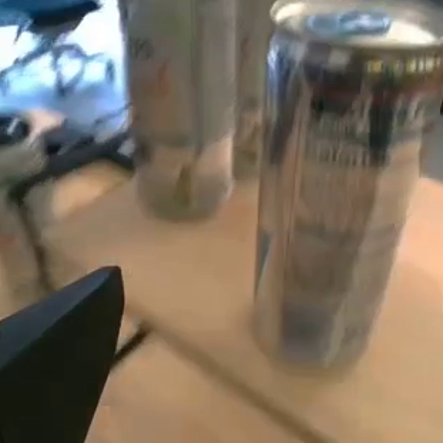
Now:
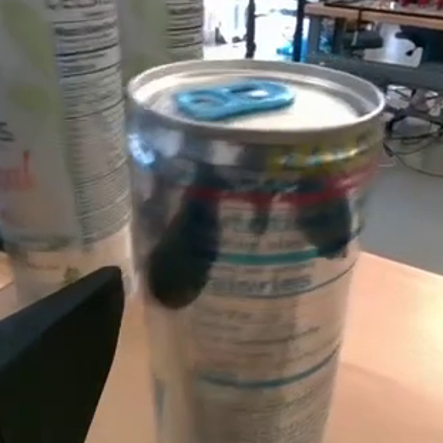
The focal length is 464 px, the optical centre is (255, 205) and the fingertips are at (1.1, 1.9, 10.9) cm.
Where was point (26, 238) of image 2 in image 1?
[154, 139]
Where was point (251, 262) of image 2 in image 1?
[351, 143]
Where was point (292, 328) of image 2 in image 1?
[374, 197]
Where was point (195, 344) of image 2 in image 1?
[299, 201]
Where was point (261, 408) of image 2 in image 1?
[343, 257]
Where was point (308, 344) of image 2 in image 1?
[383, 212]
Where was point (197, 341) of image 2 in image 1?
[300, 199]
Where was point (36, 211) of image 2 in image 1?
[165, 116]
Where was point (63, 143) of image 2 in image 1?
[191, 60]
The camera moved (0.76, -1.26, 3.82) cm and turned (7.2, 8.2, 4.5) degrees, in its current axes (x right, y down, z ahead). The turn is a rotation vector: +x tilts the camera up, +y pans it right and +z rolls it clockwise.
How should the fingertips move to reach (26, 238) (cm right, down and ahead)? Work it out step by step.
Match in image 1: (154, 139)
Lens distortion: small
With the camera's turn undone = (154, 139) rotated by (-7.2, -8.2, -4.5) degrees = (80, 207)
Parallax in x = 80 - 26 = 54 px
Pixels from centre = 80 - 255 = -175 px
Depth = (focal length × move right - pixels from centre × move ahead) / parallax = (464 × 0.76 - (-175) × 3.82) / 54 = (352.64 - (-668.5)) / 54 = 1021.14 / 54 = 18.9 cm
Right of the camera = (x - centre x) × depth / focal length = (26 - 255) × 18.9 / 464 = -9.3 cm
Down from the camera = (y - centre y) × depth / focal length = (238 - 205) × 18.9 / 464 = 1.3 cm
From the fingertips = (right, down, depth) - fingertips = (-9.3, 1.3, 18.9) - (1.1, 1.9, 10.9) = (-10.4, -0.6, 8.0) cm
Between the fingers? no
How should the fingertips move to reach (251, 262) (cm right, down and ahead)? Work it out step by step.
Match in image 1: (351, 143)
Lens distortion: small
With the camera's turn undone = (351, 143) rotated by (-7.2, -8.2, -4.5) degrees = (280, 198)
Parallax in y = 198 - 262 = -64 px
Pixels from centre = 198 - 205 = -7 px
Depth = (focal length × move down - pixels from centre × move ahead) / parallax = (464 × (-1.26) - (-7) × 3.82) / (-64) = (-584.64 - (-26.74)) / (-64) = -557.9 / (-64) = 8.7 cm
Right of the camera = (x - centre x) × depth / focal length = (251 - 255) × 8.7 / 464 = -0.1 cm
Down from the camera = (y - centre y) × depth / focal length = (262 - 205) × 8.7 / 464 = 1.1 cm
From the fingertips = (right, down, depth) - fingertips = (-0.1, 1.1, 8.7) - (1.1, 1.9, 10.9) = (-1.2, -0.8, -2.2) cm
Between the fingers? maybe
